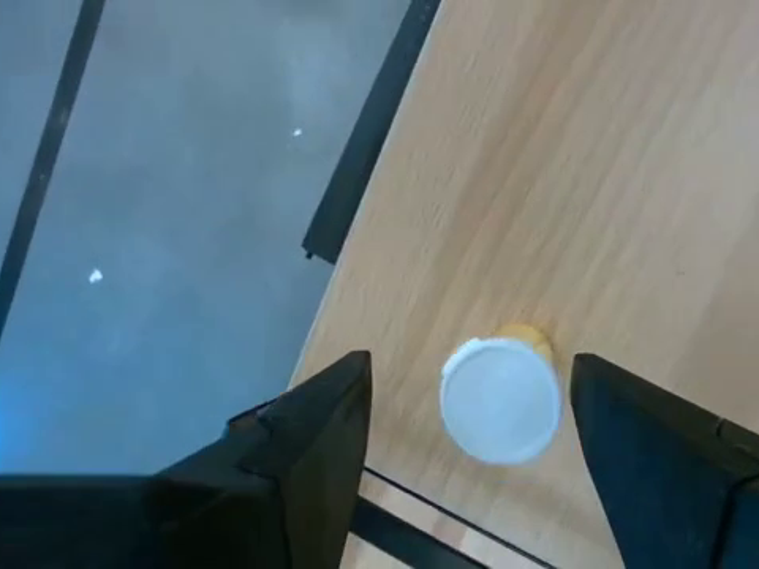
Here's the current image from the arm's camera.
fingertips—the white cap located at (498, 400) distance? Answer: ~0.6cm
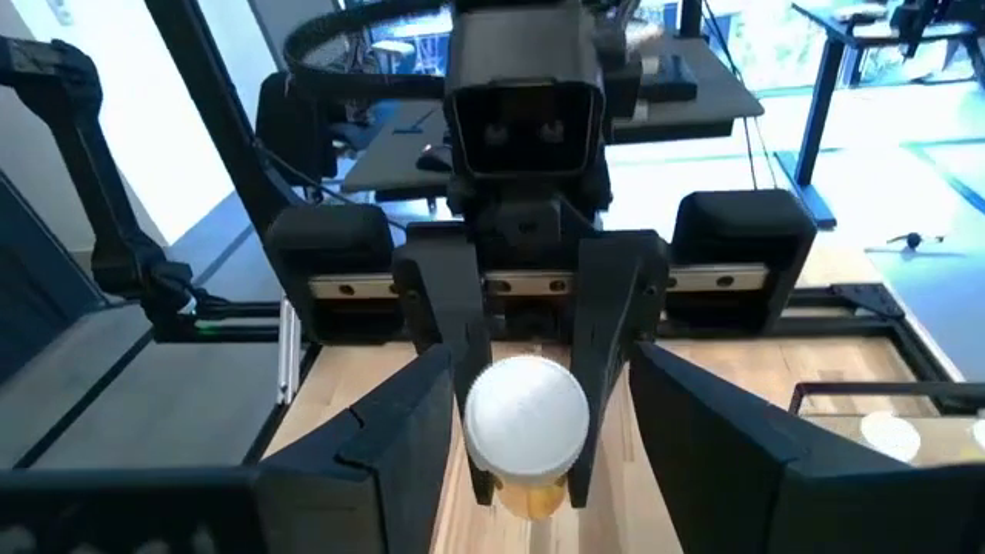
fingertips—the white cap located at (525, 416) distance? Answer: ~1.3cm
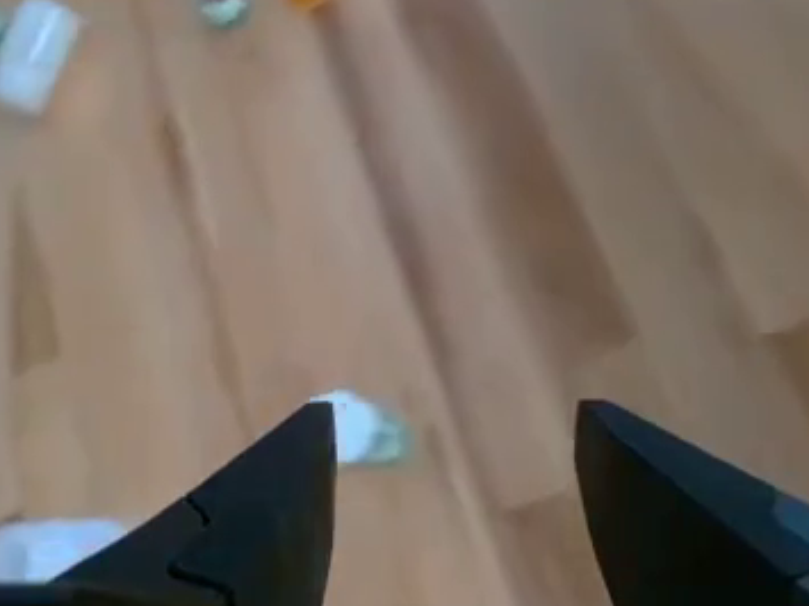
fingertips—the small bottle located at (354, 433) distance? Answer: ~20.7cm
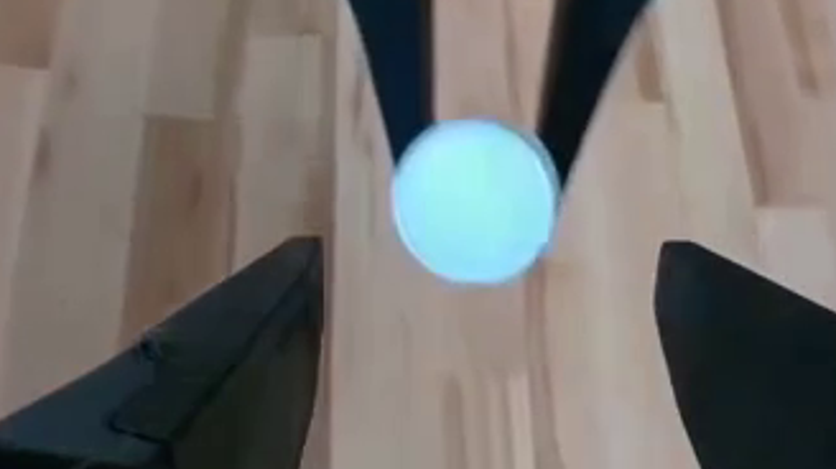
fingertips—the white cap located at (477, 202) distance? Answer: ~1.9cm
